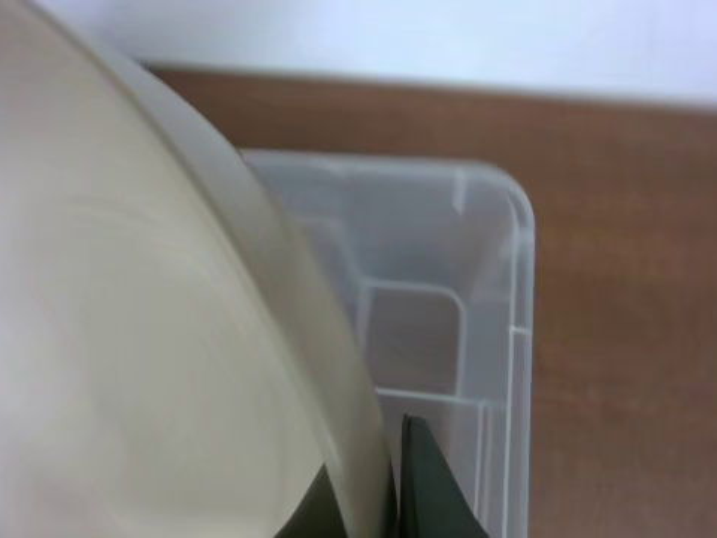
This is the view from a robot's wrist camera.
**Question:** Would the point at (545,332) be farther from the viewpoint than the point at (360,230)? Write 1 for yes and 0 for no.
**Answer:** 1

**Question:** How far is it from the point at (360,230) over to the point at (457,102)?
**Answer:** About 185 millimeters apart.

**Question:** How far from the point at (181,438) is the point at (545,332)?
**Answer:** Looks like 259 millimeters.

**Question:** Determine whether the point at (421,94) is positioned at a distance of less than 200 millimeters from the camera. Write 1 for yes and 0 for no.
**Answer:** 0

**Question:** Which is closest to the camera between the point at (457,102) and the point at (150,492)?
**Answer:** Going with the point at (150,492).

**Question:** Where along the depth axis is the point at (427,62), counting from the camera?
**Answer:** I'd estimate 392 millimeters.

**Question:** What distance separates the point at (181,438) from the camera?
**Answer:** It's about 132 millimeters away.

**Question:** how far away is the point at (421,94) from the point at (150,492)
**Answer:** Straight line: 357 millimeters.

